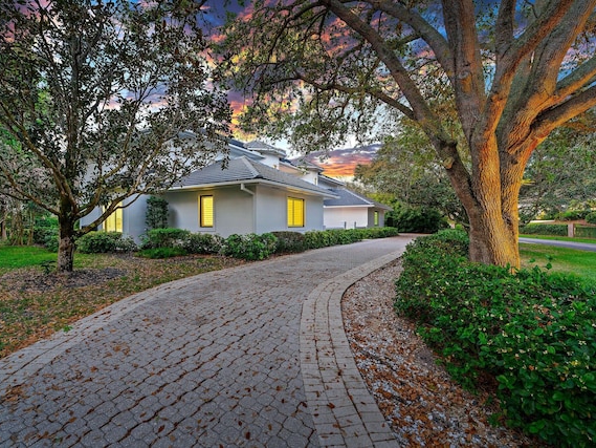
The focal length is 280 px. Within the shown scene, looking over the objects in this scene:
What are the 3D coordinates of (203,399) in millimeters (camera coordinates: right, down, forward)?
(-855, 1576, 2509)

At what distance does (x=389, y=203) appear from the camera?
122 ft

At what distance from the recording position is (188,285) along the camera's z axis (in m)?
6.46

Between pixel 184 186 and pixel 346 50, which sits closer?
pixel 346 50

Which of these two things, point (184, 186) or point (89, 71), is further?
point (184, 186)

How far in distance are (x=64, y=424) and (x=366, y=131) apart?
29.6ft

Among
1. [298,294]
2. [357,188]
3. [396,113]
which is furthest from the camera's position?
[357,188]

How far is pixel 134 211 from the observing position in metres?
13.4

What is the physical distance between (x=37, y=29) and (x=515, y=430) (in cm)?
944

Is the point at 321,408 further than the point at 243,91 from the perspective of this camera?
No

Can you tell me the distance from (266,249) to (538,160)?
445 inches

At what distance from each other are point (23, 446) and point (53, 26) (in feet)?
24.8

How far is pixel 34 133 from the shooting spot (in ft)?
21.2

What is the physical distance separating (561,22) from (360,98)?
3.23m

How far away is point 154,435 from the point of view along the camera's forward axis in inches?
81.7

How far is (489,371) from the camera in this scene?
259 cm

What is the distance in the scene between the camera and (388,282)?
7.09 m

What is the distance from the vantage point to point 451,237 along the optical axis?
1036cm

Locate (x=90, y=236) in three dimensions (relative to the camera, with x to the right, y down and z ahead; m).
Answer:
(-9.46, 0.57, 12.45)

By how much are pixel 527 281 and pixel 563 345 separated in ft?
5.07

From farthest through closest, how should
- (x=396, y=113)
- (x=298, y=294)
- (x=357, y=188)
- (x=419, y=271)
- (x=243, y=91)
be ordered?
(x=357, y=188) > (x=396, y=113) > (x=243, y=91) > (x=298, y=294) > (x=419, y=271)

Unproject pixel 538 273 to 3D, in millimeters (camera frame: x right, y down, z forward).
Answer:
(2852, 585, 3490)

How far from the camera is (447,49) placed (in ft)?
16.9
